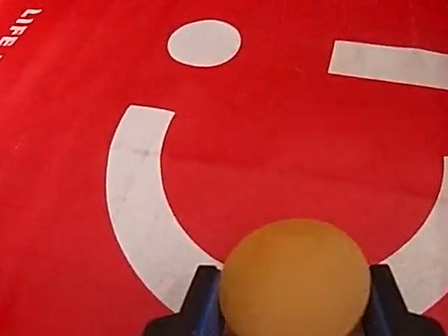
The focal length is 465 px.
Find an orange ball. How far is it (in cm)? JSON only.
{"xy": [296, 286], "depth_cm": 10.9}
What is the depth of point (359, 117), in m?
0.17
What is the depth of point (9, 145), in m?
0.17
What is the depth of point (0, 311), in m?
0.12
